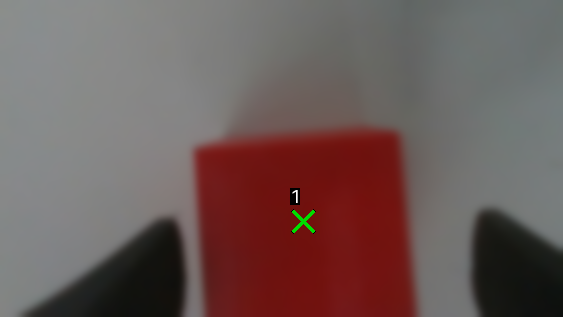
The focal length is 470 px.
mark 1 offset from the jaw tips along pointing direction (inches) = 0.6
